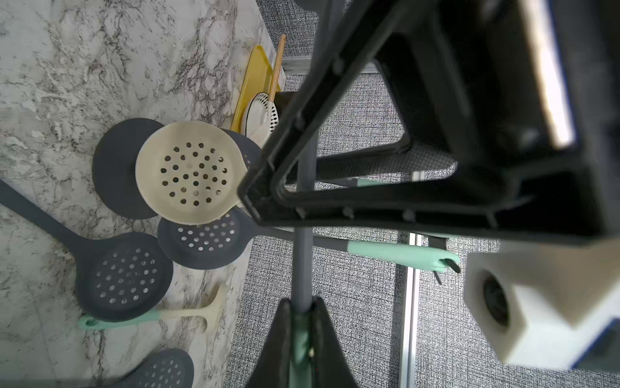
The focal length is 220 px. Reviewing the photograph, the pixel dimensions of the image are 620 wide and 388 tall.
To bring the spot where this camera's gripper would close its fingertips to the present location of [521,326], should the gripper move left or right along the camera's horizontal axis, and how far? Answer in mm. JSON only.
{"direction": "right", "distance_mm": 69}

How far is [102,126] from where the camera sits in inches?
10.74

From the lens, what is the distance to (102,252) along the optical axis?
27.6cm

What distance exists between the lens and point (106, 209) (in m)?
0.287

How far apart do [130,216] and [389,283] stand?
0.614m

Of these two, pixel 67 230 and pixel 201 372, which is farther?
pixel 201 372

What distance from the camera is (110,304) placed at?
27.0 centimetres

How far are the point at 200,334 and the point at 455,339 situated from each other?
604mm

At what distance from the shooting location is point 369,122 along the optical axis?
752 millimetres

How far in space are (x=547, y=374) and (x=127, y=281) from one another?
2.715 ft

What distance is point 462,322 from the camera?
0.526m

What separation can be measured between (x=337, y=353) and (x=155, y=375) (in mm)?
460

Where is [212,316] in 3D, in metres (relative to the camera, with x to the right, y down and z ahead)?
(-0.195, 0.260, 0.471)

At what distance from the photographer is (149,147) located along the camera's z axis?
0.660 feet

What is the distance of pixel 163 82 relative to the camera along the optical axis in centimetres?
34.9

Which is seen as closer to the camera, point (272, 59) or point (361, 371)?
point (361, 371)

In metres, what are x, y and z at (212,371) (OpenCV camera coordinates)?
(-0.233, 0.444, 0.563)

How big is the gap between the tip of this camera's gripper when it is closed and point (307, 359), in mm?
19

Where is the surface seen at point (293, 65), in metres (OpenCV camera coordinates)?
(-0.033, -0.446, 0.843)

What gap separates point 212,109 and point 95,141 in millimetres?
231

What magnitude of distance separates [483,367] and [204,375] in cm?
65.6

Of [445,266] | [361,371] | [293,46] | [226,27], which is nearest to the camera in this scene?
[445,266]

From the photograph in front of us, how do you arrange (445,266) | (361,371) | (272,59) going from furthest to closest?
(272,59)
(361,371)
(445,266)

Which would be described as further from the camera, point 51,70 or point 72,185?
point 72,185

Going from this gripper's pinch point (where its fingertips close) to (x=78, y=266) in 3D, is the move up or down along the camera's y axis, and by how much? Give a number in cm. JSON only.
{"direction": "down", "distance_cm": 3.6}

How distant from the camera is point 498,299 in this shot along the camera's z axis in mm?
82

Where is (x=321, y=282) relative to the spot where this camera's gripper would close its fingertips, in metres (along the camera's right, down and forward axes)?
(0.056, 0.210, 0.548)
